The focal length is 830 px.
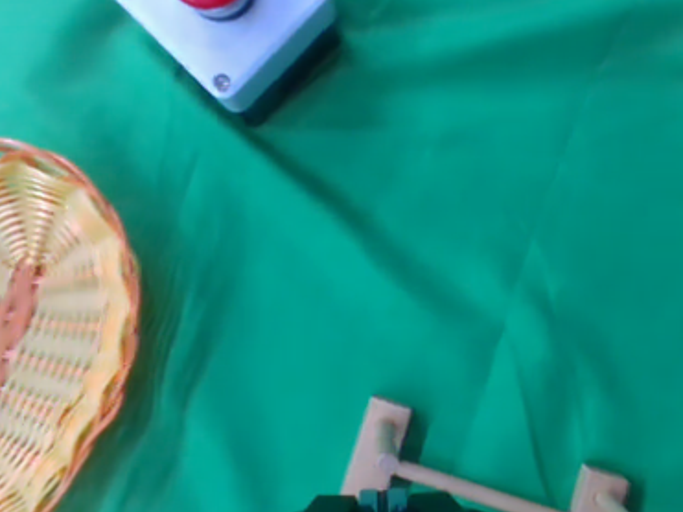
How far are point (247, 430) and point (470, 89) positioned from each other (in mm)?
209

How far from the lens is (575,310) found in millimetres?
418

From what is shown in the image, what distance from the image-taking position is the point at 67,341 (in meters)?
0.428

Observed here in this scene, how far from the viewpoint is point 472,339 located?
1.384 ft

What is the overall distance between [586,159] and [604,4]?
0.262ft

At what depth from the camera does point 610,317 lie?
0.417m

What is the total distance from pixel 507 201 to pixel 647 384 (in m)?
0.117

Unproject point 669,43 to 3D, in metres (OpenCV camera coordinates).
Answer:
(0.168, -0.109, 0.420)

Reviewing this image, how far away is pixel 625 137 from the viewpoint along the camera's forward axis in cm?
42.0

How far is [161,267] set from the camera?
0.436 metres

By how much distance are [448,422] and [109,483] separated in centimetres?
17.6

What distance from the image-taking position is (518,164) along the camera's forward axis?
42.4cm

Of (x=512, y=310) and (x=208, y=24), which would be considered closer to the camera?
(x=208, y=24)

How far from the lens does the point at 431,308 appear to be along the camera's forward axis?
1.392 ft

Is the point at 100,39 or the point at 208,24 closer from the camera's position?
the point at 208,24

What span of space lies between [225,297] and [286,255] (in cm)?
3.8

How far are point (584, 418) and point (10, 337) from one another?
0.293 m

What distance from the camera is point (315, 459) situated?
425 mm

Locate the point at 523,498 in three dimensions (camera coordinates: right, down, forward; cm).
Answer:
(9.2, 12.3, 41.5)

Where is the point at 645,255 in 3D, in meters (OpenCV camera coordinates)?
(0.155, -0.001, 0.417)
